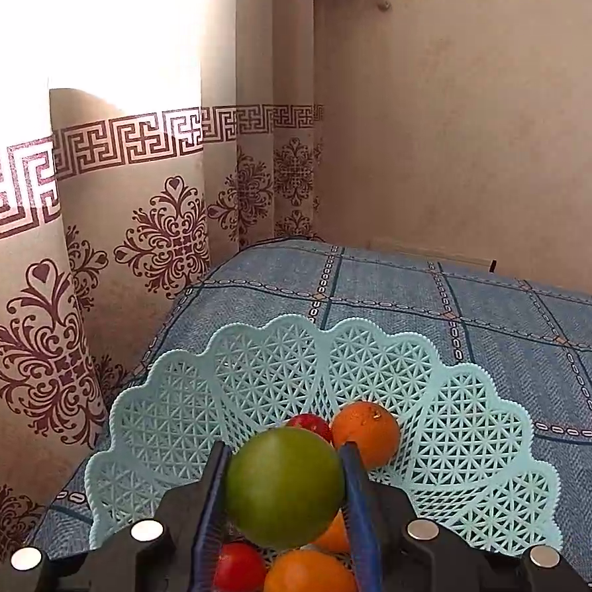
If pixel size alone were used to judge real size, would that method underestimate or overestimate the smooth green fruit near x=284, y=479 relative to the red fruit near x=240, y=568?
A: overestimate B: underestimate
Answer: A: overestimate
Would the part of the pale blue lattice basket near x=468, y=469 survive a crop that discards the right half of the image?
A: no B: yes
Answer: A: no
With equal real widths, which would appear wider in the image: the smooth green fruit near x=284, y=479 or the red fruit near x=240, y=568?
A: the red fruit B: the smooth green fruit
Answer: B: the smooth green fruit
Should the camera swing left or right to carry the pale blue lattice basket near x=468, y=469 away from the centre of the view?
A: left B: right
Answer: A: left
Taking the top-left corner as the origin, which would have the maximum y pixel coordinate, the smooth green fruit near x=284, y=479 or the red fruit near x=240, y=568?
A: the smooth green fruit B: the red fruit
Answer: B: the red fruit
